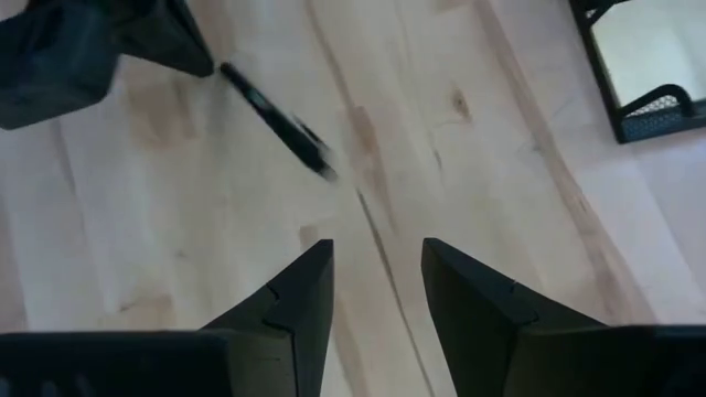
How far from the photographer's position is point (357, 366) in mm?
210

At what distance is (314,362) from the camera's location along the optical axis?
0.075 m

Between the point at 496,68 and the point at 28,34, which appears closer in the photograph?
the point at 28,34

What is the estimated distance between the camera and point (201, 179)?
0.231 m

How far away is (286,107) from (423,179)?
101 mm

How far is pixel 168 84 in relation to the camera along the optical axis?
24.2cm

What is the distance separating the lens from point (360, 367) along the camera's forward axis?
210 mm

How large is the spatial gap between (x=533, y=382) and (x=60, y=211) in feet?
0.916

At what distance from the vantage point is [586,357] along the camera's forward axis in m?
0.043

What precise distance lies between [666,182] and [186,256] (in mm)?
306

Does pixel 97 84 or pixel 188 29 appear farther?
pixel 188 29

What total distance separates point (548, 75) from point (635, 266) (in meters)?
0.132

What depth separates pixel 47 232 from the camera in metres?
0.227

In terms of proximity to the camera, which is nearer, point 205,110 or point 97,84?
point 97,84

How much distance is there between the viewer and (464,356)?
3.05 inches

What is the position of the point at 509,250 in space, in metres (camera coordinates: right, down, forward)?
(0.097, 0.033, 0.219)

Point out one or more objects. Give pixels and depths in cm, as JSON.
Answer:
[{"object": "organizer", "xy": [651, 66], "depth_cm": 23.6}]

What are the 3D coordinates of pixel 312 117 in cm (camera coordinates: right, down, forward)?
(-2.5, -5.3, 23.6)
